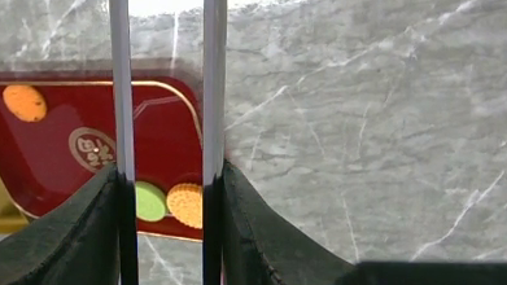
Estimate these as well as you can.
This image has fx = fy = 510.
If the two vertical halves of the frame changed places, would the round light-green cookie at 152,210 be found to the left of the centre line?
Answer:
no
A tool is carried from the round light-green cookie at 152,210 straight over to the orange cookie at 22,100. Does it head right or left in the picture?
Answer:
left
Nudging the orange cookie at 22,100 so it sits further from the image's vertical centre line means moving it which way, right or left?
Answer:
left
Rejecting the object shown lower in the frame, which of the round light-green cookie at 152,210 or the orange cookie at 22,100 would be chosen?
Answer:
the orange cookie
